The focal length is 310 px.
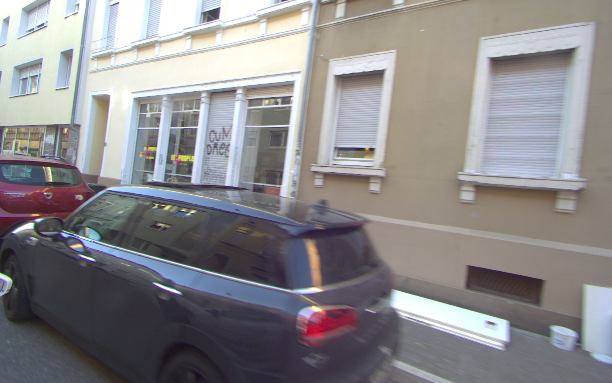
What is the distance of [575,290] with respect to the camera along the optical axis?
12.8 ft

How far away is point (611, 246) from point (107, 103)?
14023mm

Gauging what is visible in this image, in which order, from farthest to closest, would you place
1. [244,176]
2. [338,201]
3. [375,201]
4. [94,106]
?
[94,106], [244,176], [338,201], [375,201]

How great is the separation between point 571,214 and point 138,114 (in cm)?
1085

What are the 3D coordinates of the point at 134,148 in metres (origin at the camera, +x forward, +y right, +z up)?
(9.87, -5.42, 1.55)

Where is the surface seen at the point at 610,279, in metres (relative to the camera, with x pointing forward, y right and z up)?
(3.73, 3.59, -0.91)

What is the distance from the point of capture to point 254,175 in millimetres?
8016

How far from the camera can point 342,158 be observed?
6204mm

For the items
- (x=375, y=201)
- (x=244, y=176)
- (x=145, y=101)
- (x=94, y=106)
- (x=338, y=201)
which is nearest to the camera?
(x=375, y=201)

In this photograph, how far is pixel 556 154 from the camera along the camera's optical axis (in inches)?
169

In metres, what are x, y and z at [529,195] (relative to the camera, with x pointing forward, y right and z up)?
(4.27, 3.01, 0.06)

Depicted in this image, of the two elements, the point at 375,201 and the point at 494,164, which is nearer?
the point at 494,164

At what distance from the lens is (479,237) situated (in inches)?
176

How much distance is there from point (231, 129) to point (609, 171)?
269 inches

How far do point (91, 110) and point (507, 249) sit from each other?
12977 millimetres

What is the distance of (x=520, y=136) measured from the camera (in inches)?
177

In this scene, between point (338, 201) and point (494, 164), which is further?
point (338, 201)

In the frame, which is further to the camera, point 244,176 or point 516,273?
point 244,176

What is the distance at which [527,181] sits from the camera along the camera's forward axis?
423 centimetres

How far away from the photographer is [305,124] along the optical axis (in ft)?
20.6

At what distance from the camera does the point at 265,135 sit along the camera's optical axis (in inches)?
504

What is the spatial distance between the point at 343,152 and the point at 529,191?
129 inches

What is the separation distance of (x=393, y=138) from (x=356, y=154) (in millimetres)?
1796
